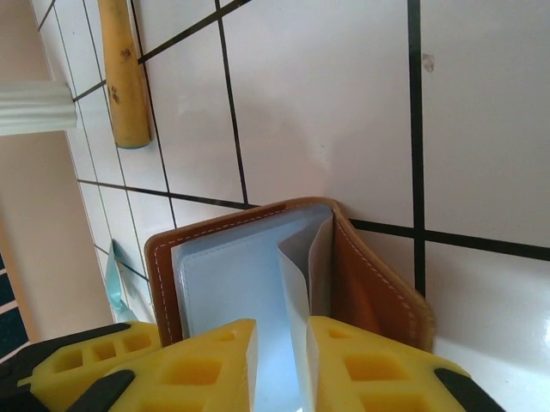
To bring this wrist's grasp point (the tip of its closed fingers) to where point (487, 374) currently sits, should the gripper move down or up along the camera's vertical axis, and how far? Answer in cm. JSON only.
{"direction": "down", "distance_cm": 2.1}

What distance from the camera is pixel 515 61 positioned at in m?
0.087

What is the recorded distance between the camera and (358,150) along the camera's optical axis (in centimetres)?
12.9

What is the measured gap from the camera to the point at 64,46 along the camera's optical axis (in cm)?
37.6

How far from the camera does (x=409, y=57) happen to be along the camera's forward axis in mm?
106

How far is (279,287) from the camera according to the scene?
0.419ft

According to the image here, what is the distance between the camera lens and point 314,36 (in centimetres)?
13.0

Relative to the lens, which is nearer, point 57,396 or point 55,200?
point 57,396

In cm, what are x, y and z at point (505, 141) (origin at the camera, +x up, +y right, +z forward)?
(1.9, 6.4, 9.3)

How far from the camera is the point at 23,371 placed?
118 millimetres

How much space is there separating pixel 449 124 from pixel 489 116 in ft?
0.036

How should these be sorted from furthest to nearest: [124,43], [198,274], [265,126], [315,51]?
[124,43], [265,126], [315,51], [198,274]

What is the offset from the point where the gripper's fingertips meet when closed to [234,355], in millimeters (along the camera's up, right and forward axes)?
(5, -10, -25)

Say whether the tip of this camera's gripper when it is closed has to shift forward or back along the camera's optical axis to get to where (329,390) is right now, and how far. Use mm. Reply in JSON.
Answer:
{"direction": "back", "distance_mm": 34}

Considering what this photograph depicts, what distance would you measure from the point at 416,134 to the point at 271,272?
69 millimetres

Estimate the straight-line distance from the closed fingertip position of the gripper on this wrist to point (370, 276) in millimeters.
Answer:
42

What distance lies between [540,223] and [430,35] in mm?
62

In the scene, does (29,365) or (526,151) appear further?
(29,365)

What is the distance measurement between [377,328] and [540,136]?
74 millimetres

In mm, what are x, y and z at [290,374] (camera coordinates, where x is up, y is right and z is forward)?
(-66, 6, 135)

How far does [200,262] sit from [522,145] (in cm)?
9.9

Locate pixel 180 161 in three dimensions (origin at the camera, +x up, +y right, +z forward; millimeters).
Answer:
(34, -66, 238)

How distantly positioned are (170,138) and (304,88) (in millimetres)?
132

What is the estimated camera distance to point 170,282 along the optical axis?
113mm

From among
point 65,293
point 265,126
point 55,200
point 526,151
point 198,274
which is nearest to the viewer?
point 526,151

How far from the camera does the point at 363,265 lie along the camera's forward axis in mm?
122

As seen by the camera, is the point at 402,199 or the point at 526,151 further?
the point at 402,199
